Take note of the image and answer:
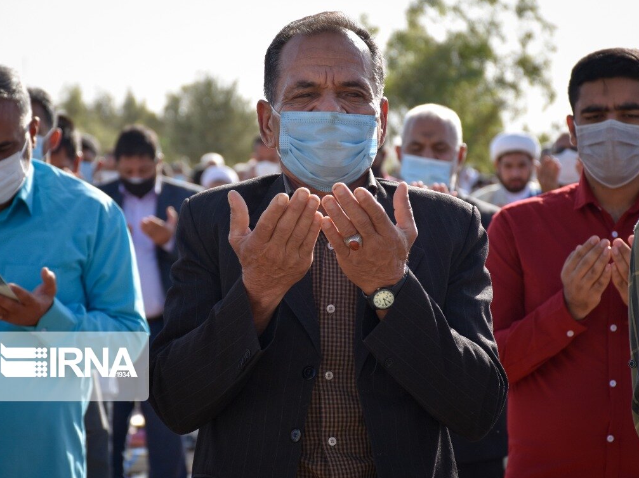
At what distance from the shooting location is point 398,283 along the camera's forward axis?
2.77m

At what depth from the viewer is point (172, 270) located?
124 inches

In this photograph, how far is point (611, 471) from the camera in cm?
384

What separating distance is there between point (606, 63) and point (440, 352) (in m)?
2.07

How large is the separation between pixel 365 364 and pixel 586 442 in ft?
4.82

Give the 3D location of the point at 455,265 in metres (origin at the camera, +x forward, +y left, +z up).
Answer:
(3.17, -0.46, -0.09)

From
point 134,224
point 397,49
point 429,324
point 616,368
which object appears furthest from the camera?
point 397,49

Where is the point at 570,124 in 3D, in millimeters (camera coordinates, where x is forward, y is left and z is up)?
(4494, -1201, 549)

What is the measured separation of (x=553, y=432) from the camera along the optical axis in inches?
157

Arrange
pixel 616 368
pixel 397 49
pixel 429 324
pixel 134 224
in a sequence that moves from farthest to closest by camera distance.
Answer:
pixel 397 49
pixel 134 224
pixel 616 368
pixel 429 324

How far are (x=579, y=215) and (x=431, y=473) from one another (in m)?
1.80

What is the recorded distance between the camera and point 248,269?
8.98ft

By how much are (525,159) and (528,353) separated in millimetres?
6259

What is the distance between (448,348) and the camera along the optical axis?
2.84 m

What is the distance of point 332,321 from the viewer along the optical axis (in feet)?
9.89

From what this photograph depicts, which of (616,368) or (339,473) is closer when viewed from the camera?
(339,473)

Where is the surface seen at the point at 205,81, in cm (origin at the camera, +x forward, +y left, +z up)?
(5280, 638, 886)

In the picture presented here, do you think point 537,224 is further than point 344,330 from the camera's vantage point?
Yes

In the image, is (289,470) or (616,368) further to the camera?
(616,368)

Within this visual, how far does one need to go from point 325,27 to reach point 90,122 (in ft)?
257

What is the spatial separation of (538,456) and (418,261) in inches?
55.5

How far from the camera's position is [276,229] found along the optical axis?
262 centimetres

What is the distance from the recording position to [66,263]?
4186 mm
